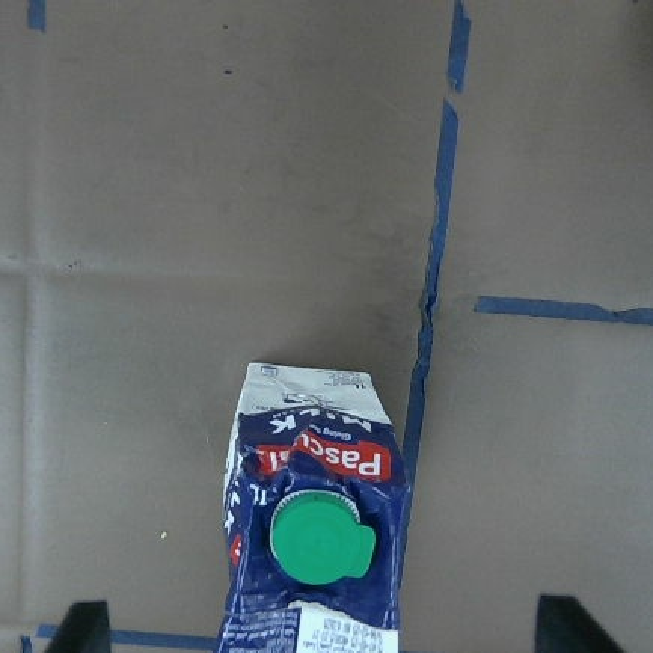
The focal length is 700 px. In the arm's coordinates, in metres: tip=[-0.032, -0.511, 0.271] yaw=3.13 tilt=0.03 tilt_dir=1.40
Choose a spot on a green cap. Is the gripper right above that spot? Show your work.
Green cap: pixel (321, 543)
Where the gripper would land: (304, 500)
Gap right in the picture ≈ 0.005 m
Gap up in the picture ≈ -0.015 m
Picture right, in the arm's axes = (cos(yaw), sin(yaw)) = (cos(3.13), sin(3.13)) = (-1.000, 0.012)
Picture up, in the arm's axes = (-sin(yaw), cos(yaw)) = (-0.012, -1.000)
Move = gap right * picture right + gap up * picture up = 0.005 * (-1.000, 0.012) + (-0.015) * (-0.012, -1.000) = (-0.005, 0.015) m
New position = tip + move = (-0.032, -0.511) + (-0.005, 0.015) = (-0.037, -0.496) m
Distance to move = sqrt((-0.005)^2 + 0.015^2) = 0.016 m
Lined up (within 0.02 m)? 0.016 < 0.02, so yes
